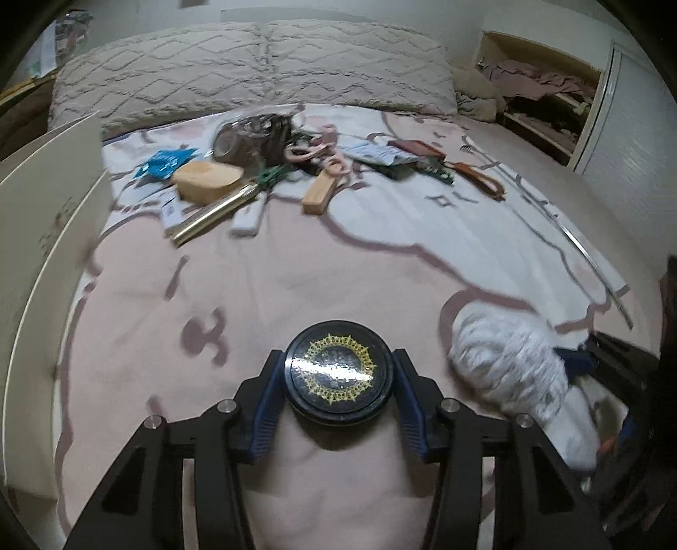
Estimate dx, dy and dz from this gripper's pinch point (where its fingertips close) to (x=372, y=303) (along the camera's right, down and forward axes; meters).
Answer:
(0.022, -0.027, 0.026)

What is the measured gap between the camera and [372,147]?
299mm

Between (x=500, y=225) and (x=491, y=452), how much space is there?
0.883 feet

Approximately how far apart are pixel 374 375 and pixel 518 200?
0.39m

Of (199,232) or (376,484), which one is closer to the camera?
(376,484)

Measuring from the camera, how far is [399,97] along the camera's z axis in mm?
604

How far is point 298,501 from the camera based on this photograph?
82mm

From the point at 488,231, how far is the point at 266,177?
227 mm

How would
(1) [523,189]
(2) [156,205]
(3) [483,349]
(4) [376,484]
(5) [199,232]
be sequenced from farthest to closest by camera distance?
(1) [523,189], (2) [156,205], (5) [199,232], (3) [483,349], (4) [376,484]

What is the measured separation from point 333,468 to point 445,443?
0.182ft

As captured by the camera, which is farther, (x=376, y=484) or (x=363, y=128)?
(x=363, y=128)

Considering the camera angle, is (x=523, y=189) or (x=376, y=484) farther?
(x=523, y=189)

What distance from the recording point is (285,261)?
0.17 meters

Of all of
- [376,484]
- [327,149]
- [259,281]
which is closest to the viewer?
[376,484]

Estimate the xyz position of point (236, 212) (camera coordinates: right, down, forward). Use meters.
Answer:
(-0.082, -0.065, 0.197)

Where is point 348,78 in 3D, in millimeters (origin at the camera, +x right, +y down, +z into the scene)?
(34, -591, 545)

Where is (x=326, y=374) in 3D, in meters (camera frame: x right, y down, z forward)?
(-0.004, 0.034, 0.101)

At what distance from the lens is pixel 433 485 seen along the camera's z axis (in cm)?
8.9

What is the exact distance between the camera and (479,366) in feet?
0.36

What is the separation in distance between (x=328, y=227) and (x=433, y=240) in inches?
3.47

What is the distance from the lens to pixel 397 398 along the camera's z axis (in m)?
0.10

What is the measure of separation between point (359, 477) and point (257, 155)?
0.855 feet

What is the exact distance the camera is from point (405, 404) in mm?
89

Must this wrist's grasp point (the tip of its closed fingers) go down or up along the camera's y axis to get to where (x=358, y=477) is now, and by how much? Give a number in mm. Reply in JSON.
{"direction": "down", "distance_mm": 47}

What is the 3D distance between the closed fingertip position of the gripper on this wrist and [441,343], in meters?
0.06

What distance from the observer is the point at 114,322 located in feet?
0.39

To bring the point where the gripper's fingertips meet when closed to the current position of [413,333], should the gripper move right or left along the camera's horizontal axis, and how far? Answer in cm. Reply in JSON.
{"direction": "right", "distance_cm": 4.5}
